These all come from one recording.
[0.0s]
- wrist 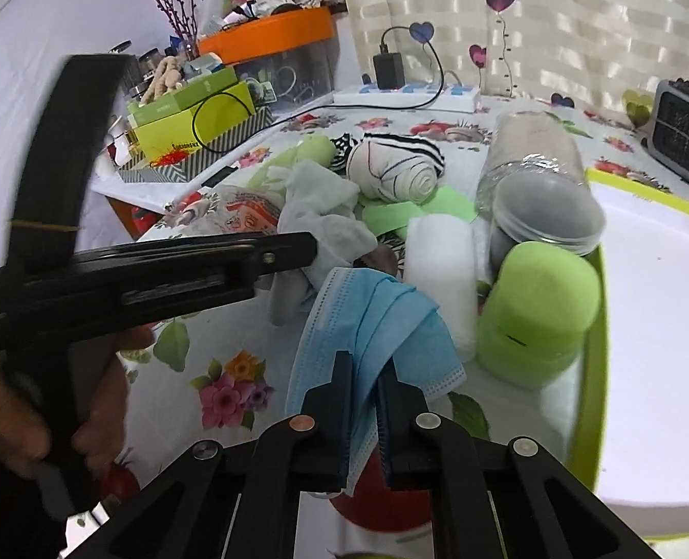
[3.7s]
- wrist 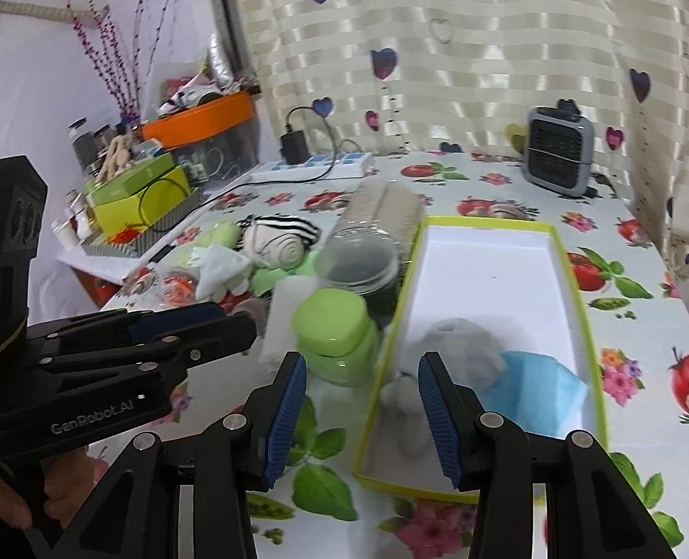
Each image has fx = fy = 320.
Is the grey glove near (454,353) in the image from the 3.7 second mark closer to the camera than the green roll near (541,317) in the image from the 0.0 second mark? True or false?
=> False
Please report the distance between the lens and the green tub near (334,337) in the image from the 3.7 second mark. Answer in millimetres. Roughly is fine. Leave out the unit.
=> 200
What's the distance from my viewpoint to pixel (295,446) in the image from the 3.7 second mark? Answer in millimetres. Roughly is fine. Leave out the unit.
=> 202
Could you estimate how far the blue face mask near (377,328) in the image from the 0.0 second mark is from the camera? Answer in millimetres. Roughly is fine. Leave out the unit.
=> 129
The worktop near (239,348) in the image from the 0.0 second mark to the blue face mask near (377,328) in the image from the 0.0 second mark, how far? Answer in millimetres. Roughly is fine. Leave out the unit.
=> 112
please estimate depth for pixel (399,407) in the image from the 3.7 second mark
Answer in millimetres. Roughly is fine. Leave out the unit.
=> 173
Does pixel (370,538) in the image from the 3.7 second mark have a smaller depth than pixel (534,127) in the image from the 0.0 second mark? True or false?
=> True
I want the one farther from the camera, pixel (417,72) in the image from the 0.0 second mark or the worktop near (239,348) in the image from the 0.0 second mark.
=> pixel (417,72) in the image from the 0.0 second mark
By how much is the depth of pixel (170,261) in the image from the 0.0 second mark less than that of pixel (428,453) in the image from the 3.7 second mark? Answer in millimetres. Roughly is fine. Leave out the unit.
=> 92
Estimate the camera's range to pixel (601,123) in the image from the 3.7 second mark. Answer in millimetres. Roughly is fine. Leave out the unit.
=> 396
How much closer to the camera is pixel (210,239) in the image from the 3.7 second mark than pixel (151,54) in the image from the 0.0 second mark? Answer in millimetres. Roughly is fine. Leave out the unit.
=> 307
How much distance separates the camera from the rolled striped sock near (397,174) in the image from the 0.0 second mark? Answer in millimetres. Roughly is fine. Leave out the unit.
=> 228
